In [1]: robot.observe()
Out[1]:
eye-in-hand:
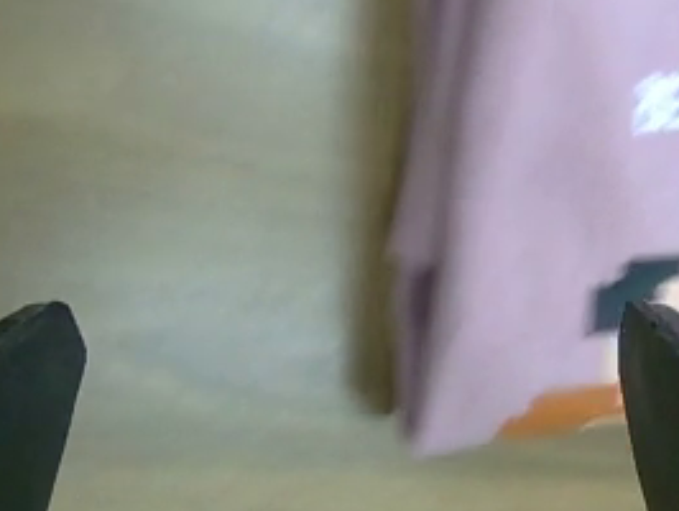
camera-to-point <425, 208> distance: 9.9 inches
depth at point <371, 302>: 10.5 inches
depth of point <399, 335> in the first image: 10.4 inches
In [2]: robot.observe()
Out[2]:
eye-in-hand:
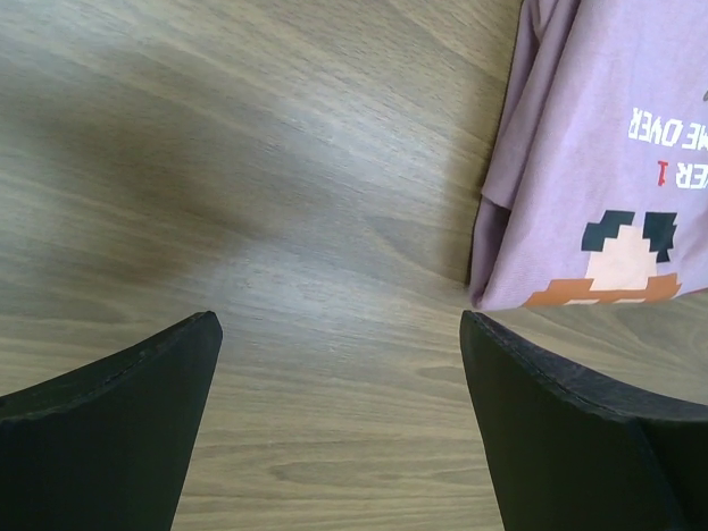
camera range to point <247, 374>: 7.8 inches
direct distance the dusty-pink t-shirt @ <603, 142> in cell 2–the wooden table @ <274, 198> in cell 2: 5.9 inches
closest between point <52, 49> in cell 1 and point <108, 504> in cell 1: Point <52, 49> in cell 1
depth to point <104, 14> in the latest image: 5.3 inches
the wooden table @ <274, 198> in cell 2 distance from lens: 6.9 inches
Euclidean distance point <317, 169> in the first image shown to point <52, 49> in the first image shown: 2.7 inches
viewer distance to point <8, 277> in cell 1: 8.8 inches
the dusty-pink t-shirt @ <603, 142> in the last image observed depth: 7.9 inches
